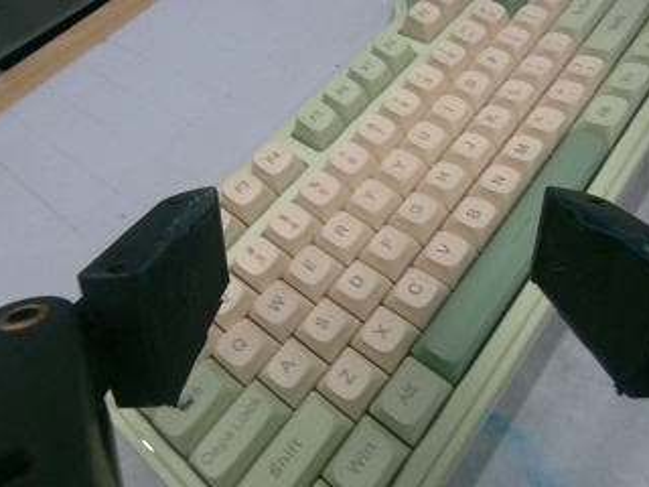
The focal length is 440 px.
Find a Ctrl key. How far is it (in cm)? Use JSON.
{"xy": [226, 451], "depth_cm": 13.6}
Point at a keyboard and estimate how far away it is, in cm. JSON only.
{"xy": [508, 98], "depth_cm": 19.4}
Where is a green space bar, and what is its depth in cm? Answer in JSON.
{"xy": [465, 319], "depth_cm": 14.7}
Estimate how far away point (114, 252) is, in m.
0.077
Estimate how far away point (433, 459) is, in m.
0.133
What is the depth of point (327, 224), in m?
0.173
